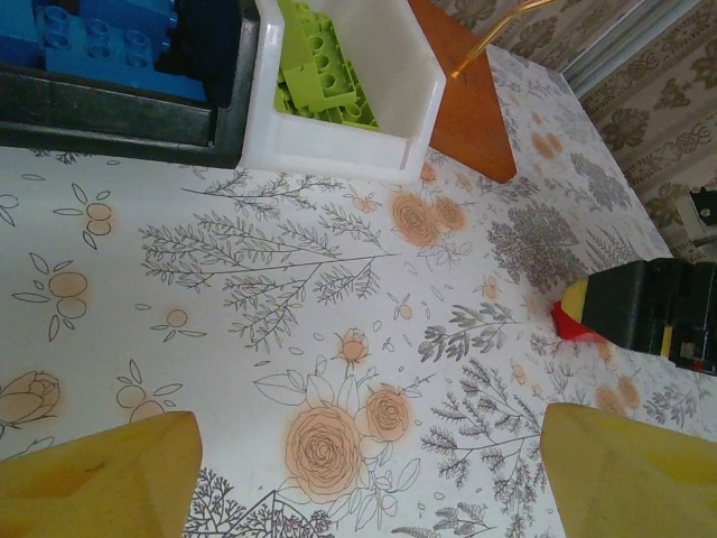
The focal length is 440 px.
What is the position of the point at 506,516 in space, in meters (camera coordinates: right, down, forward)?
(0.080, 0.137, 0.240)

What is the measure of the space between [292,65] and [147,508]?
227 millimetres

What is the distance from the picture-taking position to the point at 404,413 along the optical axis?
0.234 m

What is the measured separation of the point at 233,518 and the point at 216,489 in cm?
1.3

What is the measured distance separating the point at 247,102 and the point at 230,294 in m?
0.090

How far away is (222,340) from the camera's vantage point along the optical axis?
0.645 ft

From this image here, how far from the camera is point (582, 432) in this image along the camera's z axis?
77 mm

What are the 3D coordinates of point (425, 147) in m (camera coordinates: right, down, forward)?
(0.040, -0.078, 0.277)

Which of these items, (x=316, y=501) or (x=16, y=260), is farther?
(x=316, y=501)

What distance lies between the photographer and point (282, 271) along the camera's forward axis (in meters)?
0.231

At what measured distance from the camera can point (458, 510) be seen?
0.737 ft

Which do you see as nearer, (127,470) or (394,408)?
(127,470)

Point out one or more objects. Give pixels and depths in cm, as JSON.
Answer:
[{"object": "white bin", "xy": [337, 151], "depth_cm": 24.2}, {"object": "black bin", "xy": [124, 128], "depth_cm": 17.8}]

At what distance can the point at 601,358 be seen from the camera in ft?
1.216

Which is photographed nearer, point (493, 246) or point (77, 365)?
point (77, 365)

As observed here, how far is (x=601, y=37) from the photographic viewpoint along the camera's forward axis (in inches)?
25.90

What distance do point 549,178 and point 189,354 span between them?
0.427 metres

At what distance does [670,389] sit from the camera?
415 mm
